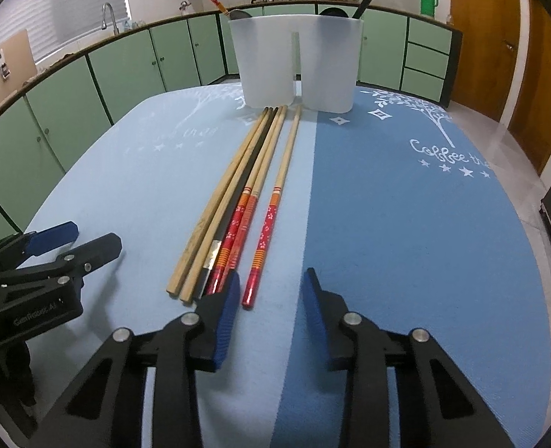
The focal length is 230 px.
[request] How far back from the lens is the white two-compartment holder at (328, 63) (cm)? Leave out the unit.
[reply] 20.4
[request] The darker blue mat at (421, 218): more than 9 cm from the lens or not? Return a boolean.
[reply] true
[request] For this image, is the surface at (191, 346) less than 20 cm away from the camera? Return a boolean.
[reply] true
[request] Camera-to-surface at (292, 234) range (cm)? Leave out the unit.
[reply] 14.8
[request] For the log: distance between the surface at (279, 217) and the darker blue mat at (421, 218) (cm)? Leave out the unit.
[reply] 10.7
